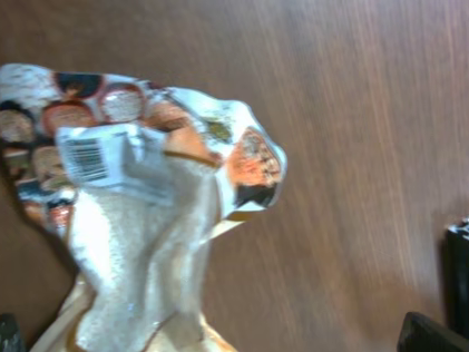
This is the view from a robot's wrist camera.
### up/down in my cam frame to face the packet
up

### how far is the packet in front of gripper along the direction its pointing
7.7 cm

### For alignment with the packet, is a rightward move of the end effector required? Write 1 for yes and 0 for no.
0

